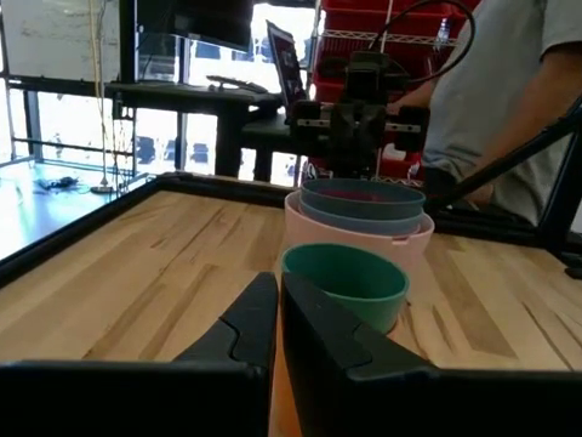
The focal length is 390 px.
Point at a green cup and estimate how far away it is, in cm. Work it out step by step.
Location: (359, 278)
Edges: (303, 245), (401, 307)
Apparent size = sqrt((401 - 303)^2 + (307 - 245)^2) = 116 px
Physical size: about 7.1 cm
Distance from the camera = focal length * physical size / apparent size = 390 * 7.1 / 116 = 23.9 cm
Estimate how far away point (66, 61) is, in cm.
297.6
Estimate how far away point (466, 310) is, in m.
0.46
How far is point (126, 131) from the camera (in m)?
3.33
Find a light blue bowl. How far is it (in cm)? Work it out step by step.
Location: (394, 228)
Edges: (302, 212), (419, 227)
Apparent size = sqrt((419 - 302)^2 + (227 - 212)^2) = 118 px
Physical size: about 13.1 cm
Distance from the camera = focal length * physical size / apparent size = 390 * 13.1 / 118 = 43.3 cm
